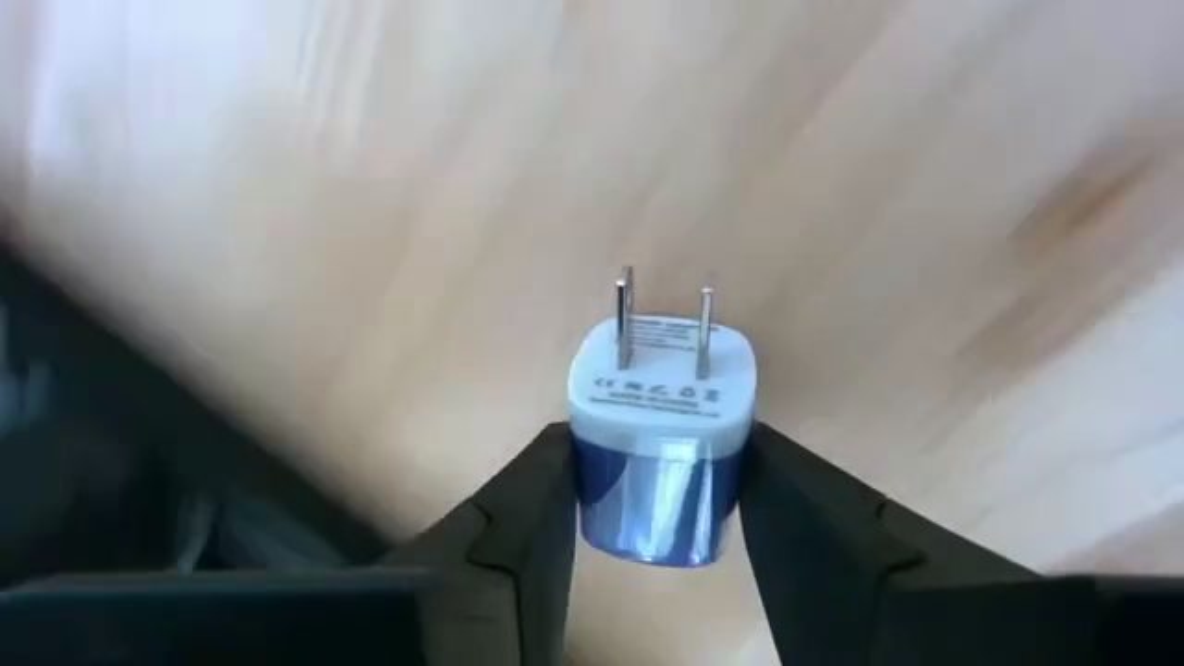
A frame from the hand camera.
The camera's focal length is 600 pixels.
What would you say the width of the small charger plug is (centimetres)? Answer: 2.8 centimeters
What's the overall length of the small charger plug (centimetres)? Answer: 4.2 centimeters
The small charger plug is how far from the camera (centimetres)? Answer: 9.3 centimeters
